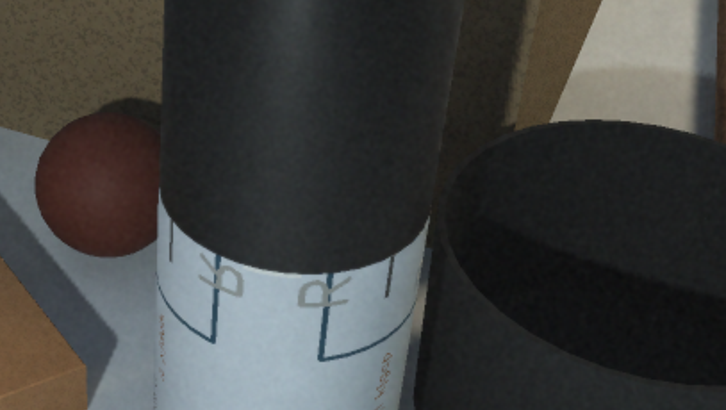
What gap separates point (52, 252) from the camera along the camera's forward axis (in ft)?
2.224

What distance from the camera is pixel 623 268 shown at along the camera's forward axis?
0.682 meters

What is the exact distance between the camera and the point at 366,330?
462 mm

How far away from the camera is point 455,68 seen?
65.1 cm

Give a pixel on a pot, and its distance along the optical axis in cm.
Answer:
(664, 303), 68.4 cm

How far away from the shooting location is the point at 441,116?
1.434 feet

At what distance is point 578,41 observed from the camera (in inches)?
33.66

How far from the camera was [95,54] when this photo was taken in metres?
0.710

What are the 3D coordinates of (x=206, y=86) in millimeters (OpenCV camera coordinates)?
(-44, -33, 411)

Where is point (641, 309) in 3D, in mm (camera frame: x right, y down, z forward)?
(129, 48, 683)

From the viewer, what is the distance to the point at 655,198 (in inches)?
25.89
